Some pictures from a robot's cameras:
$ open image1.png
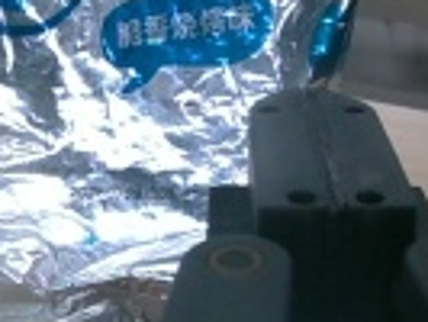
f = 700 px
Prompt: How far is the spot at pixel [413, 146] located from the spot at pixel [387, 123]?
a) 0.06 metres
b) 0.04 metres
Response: b

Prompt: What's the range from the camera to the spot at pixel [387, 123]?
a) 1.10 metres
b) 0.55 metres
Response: b

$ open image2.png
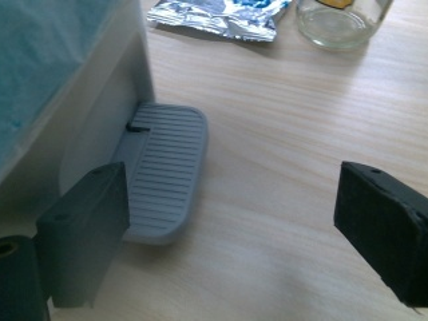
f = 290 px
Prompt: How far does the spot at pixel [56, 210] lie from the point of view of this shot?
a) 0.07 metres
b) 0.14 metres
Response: a

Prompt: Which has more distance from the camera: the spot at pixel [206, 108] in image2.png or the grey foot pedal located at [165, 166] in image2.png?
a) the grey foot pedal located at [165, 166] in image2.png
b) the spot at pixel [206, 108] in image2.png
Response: b

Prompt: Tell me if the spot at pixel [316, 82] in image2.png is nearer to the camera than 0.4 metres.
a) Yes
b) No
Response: a

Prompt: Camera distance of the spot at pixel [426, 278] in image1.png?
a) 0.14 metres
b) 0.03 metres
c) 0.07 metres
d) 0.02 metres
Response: c

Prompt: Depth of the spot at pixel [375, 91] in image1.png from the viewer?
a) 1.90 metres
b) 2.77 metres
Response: a

